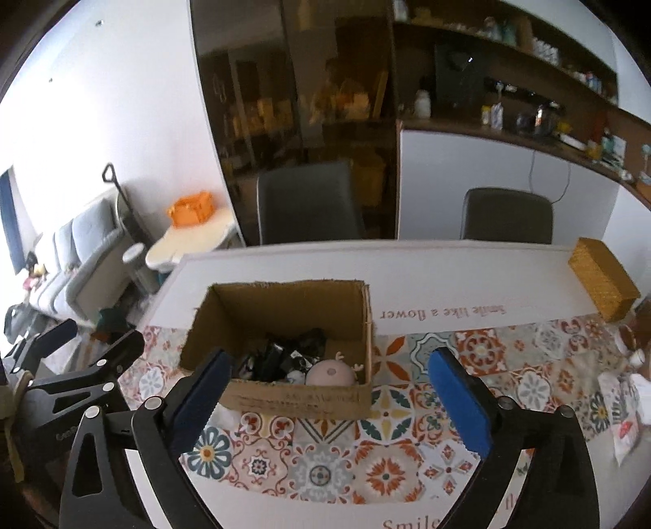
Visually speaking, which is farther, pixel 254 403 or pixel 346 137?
pixel 346 137

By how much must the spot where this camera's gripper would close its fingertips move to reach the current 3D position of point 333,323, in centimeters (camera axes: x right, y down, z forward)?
(0.6, 3.2, 26.2)

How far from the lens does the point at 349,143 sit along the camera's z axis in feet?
3.456

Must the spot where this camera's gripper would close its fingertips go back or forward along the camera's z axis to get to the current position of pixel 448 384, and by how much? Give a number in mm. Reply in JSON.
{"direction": "back", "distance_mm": 39}

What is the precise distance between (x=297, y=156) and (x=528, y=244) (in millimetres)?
1033

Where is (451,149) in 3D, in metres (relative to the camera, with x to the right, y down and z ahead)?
(0.496, -0.531, 0.829)

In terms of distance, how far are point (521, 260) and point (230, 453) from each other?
2.605 ft

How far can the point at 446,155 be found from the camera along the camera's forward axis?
2.793 feet

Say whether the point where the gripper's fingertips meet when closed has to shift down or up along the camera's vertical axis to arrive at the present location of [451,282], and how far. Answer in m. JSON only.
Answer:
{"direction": "up", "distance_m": 0.032}

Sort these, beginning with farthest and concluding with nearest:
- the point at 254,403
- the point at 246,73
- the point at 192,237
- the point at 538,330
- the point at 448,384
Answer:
the point at 192,237 > the point at 246,73 > the point at 538,330 > the point at 254,403 > the point at 448,384

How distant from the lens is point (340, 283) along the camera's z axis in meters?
0.332

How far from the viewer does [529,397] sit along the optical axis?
0.961 feet

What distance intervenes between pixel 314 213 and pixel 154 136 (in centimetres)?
141.1

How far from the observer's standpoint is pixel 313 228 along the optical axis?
94.5 centimetres

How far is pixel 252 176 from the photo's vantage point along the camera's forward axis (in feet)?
3.836

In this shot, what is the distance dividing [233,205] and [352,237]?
69.9 cm

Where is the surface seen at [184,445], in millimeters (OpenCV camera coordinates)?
(-52, 59, 64)

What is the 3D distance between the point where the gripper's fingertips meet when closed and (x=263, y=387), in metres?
0.159

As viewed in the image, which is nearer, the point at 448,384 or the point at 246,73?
the point at 448,384

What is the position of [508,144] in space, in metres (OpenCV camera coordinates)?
(0.766, -0.580, 0.752)

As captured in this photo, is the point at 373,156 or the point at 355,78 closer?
the point at 355,78

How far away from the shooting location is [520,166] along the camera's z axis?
79.4cm

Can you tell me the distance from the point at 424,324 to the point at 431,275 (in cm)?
14.4

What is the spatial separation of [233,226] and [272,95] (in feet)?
2.490

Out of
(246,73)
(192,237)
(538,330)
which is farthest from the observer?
(192,237)

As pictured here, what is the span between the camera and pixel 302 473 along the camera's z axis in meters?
0.276

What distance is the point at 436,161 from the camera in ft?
2.881
